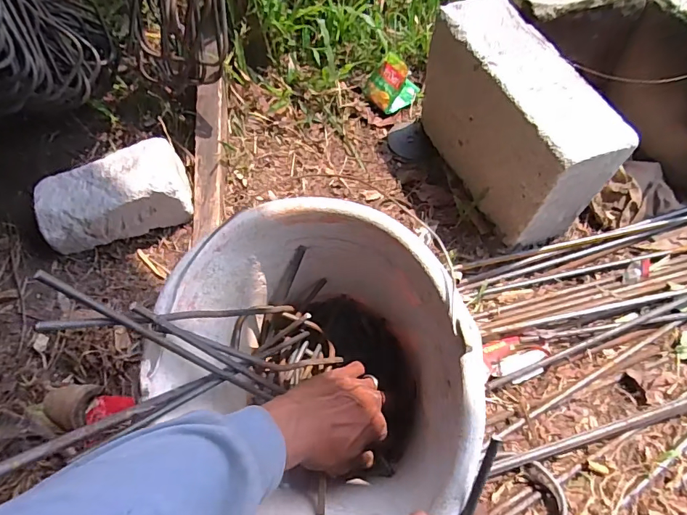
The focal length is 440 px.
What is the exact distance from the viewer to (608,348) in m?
0.524

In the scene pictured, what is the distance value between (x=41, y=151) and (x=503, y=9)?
73.0 cm

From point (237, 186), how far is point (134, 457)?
48.2cm

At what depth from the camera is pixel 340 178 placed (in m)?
0.700

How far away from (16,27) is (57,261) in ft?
0.996

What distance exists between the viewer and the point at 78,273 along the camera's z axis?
61.9 centimetres

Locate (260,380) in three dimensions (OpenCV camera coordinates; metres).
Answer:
(-0.077, 0.114, 0.406)

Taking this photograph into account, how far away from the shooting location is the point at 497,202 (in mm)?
597

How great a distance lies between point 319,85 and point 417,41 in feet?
0.670

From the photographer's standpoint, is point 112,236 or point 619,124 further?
point 112,236

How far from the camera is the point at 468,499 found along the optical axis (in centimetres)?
29.2

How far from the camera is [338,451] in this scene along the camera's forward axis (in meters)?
0.371

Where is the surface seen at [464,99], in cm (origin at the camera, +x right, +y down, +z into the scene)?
(16.4, -21.4, 59.5)

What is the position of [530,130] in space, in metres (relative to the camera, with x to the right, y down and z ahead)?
(0.210, -0.143, 0.493)

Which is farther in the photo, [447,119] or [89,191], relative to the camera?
[447,119]

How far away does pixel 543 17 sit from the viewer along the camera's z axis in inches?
23.33

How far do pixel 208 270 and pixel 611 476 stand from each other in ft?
1.489

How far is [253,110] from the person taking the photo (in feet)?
2.376

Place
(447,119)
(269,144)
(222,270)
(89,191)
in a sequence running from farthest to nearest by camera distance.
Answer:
(269,144)
(447,119)
(89,191)
(222,270)

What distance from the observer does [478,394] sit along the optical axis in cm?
31.6

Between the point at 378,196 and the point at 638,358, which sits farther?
the point at 378,196

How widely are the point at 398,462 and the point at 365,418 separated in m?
0.090

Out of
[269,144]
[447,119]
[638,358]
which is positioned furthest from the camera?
[269,144]
